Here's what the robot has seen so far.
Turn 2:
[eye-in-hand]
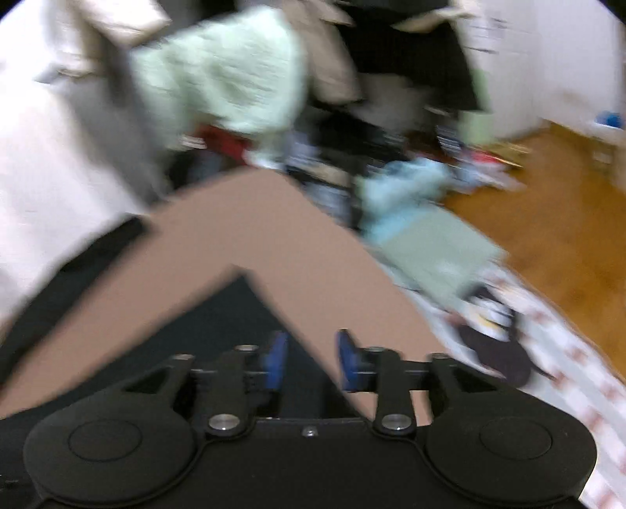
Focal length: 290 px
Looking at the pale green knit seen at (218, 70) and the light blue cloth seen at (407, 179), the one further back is the light blue cloth.
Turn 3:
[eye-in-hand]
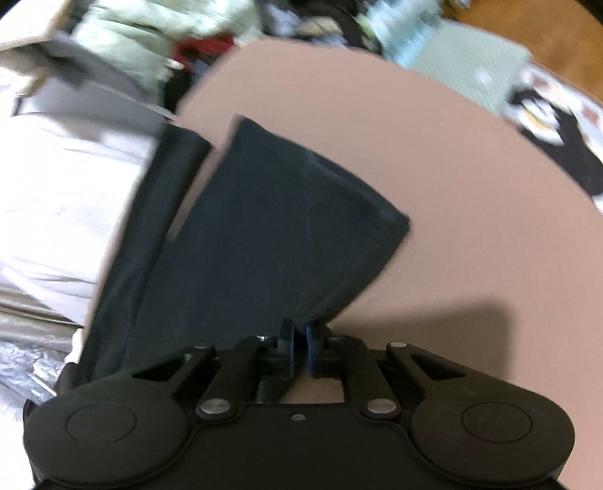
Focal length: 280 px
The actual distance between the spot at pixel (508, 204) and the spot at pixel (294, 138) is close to 194 mm.
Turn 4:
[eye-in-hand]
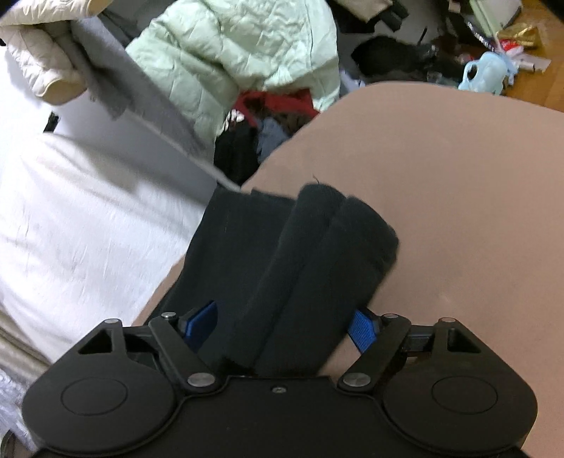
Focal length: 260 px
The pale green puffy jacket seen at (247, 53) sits 529 mm from the camera.
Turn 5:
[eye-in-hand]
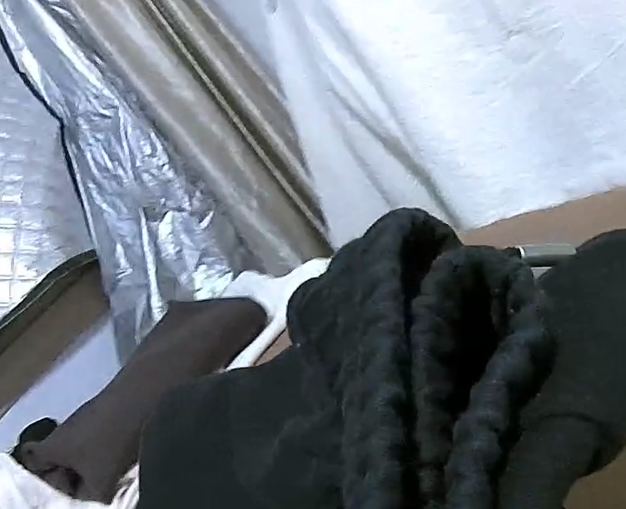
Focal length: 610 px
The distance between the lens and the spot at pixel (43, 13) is 1299 mm.
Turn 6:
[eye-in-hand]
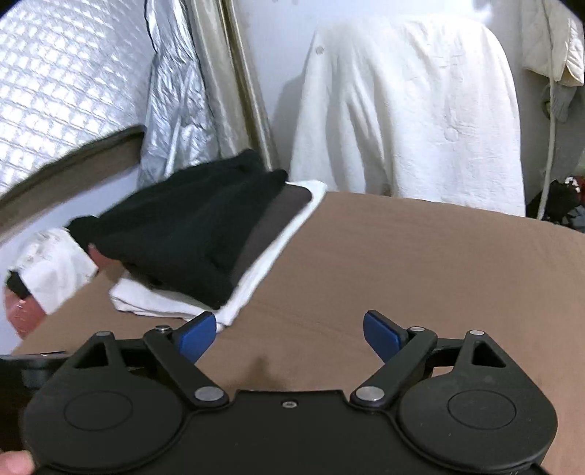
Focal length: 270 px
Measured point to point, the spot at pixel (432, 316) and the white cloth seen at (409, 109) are 537 mm apart.
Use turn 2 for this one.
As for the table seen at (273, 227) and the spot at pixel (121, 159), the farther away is the spot at pixel (121, 159).
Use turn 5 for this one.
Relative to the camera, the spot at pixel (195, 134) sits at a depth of 1374 mm.
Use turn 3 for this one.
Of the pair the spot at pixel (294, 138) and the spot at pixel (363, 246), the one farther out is the spot at pixel (294, 138).
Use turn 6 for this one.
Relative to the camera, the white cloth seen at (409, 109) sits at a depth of 573 mm.
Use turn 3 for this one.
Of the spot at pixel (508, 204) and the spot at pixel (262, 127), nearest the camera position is the spot at pixel (508, 204).
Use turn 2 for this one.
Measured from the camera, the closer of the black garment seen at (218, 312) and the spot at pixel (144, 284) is the black garment seen at (218, 312).
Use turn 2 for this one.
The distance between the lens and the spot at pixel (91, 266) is 417 mm.
